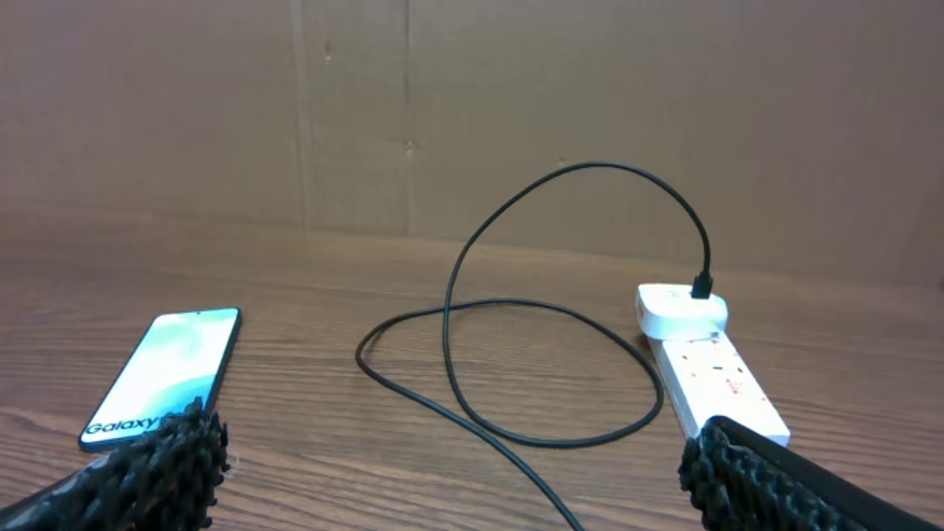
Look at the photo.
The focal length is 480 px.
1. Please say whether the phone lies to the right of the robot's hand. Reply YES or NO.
NO
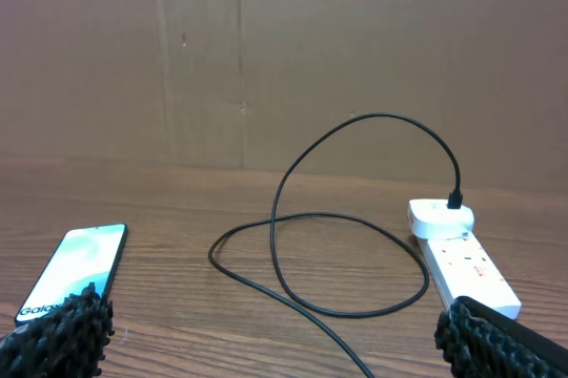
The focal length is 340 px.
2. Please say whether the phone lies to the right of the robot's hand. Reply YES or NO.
NO
